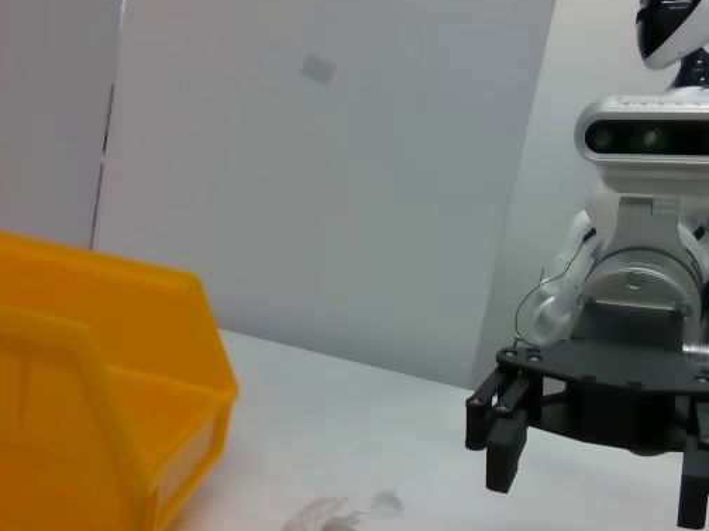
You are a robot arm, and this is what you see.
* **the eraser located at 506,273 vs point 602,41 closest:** Not in this picture.
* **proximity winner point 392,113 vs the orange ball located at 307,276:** Not found.
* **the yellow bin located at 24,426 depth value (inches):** 13.9
